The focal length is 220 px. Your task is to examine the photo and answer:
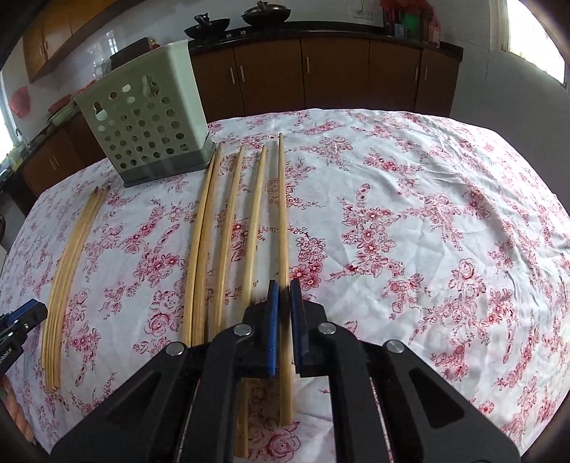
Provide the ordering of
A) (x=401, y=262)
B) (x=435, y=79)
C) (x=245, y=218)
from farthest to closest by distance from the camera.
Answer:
(x=435, y=79) > (x=245, y=218) > (x=401, y=262)

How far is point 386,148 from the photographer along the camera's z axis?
0.230 metres

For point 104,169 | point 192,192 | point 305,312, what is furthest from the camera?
point 104,169

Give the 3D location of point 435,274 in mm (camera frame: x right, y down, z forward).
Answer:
(105, 30, 125)

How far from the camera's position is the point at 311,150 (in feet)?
0.763

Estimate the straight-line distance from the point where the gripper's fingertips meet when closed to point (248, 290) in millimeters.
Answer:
24

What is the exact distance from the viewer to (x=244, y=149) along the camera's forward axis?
9.57 inches

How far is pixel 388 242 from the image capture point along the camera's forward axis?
14.7 cm

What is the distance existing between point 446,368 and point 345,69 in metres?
1.442

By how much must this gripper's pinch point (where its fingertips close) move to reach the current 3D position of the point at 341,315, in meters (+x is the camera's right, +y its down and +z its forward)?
(0.032, 0.012, -0.010)

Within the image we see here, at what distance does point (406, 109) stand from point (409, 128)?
1.362 metres

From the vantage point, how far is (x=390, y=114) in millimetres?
298

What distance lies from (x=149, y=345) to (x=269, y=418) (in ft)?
0.292

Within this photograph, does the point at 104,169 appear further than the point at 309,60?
No

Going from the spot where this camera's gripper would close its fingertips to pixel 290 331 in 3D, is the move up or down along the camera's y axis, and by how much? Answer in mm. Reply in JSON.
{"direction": "down", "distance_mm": 20}

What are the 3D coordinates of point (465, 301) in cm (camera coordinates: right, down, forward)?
(12.5, 4.9, 10.8)

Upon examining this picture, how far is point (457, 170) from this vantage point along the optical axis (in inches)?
7.74

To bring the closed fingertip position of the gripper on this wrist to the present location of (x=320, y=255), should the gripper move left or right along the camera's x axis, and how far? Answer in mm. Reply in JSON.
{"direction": "right", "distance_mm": 23}

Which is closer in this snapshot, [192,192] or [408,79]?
[192,192]

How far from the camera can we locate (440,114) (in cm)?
119.7

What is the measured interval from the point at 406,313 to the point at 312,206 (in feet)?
0.358

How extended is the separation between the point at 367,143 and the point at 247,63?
1178mm

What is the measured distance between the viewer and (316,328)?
74 mm

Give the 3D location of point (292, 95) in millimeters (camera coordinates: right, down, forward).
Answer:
(47, -837, 1168)

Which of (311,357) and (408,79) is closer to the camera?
(311,357)

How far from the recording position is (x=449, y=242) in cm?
13.9

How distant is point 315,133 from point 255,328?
0.248 meters
